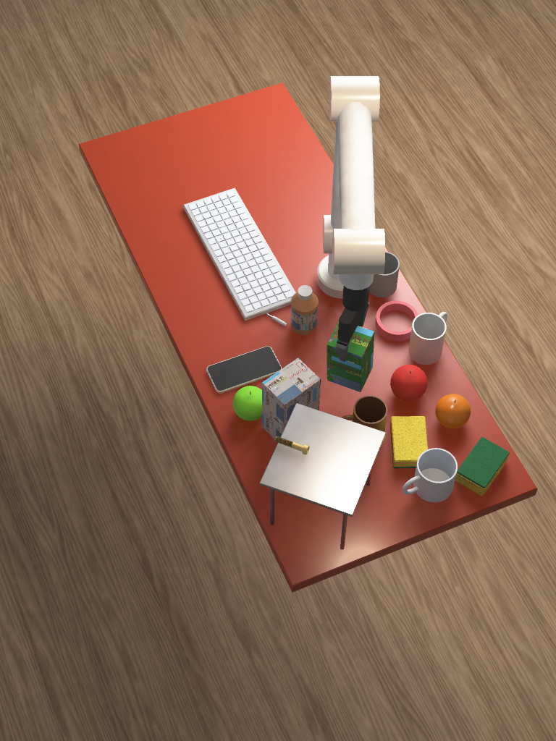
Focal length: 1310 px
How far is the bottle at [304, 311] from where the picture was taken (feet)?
9
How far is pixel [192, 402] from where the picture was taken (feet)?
12
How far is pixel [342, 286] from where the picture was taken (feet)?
9
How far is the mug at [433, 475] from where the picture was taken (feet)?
9
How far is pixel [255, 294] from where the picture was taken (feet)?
9
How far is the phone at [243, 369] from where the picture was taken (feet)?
9
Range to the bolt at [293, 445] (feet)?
8
